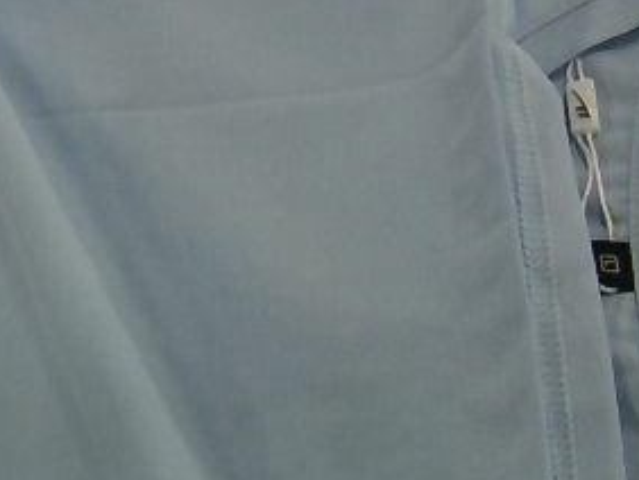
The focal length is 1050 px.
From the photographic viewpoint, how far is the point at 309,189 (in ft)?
1.10

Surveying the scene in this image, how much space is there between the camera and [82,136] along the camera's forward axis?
36.4 centimetres

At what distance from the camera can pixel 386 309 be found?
0.31 metres

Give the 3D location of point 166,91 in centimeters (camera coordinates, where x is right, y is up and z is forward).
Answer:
(-5.3, 5.1, 36.6)

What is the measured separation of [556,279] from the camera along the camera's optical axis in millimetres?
301

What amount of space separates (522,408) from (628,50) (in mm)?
120

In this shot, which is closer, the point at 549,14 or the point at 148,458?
the point at 148,458

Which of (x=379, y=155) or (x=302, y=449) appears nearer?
(x=302, y=449)

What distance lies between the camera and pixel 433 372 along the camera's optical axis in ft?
0.97

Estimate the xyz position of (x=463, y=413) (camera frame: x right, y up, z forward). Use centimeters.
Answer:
(3.9, -4.8, 28.9)

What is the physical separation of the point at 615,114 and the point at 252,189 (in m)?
0.11

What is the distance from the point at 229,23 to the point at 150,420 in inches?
5.81

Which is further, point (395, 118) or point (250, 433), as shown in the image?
point (395, 118)

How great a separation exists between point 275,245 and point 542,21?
11.0cm

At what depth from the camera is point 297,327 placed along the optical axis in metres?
0.31

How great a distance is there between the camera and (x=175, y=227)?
338 millimetres

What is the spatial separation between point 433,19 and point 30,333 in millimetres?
166

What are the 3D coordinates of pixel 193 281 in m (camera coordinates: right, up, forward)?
(-0.039, -0.013, 0.327)

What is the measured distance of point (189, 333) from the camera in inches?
12.53

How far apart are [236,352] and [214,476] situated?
3.9 centimetres

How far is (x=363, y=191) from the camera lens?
331 mm
